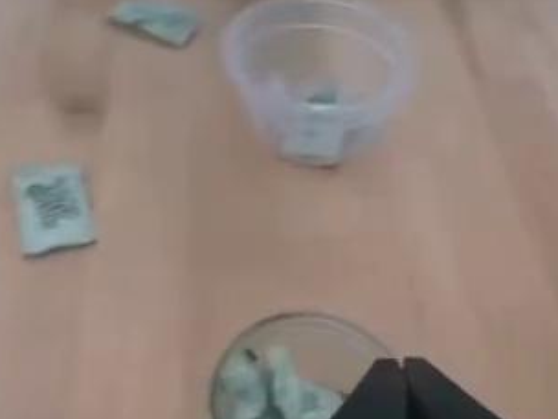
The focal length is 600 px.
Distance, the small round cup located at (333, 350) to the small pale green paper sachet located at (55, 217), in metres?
0.17 metres
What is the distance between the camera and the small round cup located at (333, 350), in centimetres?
22 centimetres
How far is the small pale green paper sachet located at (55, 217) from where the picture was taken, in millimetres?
296 millimetres
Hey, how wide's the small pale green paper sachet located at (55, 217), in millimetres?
33 millimetres
